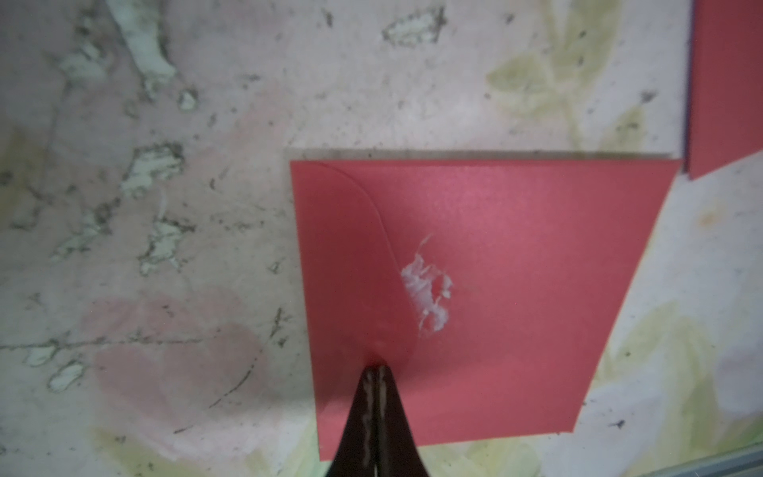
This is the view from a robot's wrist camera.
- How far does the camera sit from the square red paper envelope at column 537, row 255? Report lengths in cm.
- 8.4 cm.
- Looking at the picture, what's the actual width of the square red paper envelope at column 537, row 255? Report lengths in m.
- 0.108 m.
